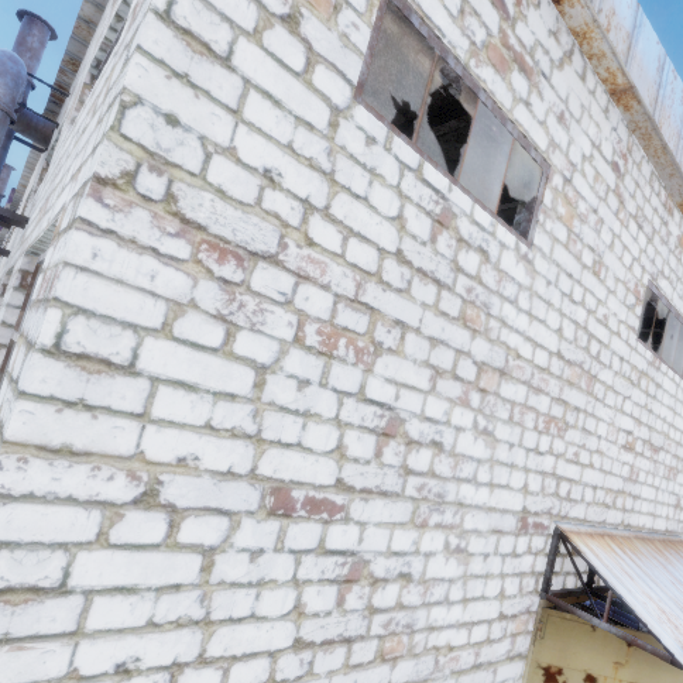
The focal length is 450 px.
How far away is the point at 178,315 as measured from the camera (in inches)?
107

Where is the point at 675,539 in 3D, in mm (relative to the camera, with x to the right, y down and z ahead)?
(6625, 3991, 9533)

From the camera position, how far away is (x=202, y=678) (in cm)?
297

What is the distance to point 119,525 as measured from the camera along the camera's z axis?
2.56 metres

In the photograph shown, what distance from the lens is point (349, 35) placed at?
346cm

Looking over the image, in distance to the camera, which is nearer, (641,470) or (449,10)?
(449,10)

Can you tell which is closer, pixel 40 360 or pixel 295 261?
pixel 40 360

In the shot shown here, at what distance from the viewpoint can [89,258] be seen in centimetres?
238

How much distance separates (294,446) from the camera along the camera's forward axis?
3.36 m

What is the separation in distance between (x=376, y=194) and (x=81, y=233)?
7.43 ft

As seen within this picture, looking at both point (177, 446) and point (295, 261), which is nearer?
point (177, 446)

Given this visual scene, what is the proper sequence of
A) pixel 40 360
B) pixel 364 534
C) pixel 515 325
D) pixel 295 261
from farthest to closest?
1. pixel 515 325
2. pixel 364 534
3. pixel 295 261
4. pixel 40 360

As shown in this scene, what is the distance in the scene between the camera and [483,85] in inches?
180

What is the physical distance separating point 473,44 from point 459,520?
4677mm

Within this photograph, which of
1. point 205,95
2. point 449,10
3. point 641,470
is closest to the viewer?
point 205,95

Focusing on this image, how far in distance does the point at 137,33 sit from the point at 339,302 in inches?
84.2

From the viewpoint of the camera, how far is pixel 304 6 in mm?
3182

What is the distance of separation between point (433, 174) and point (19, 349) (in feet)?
11.8

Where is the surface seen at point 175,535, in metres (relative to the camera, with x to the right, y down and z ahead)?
(-1.07, 1.25, 2.79)

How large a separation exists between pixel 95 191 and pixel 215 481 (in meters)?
1.92

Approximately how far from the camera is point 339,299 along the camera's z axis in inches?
140

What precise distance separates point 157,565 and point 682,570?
8.90 metres

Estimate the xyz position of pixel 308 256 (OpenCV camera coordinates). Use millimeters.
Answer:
(-257, -623, 3336)
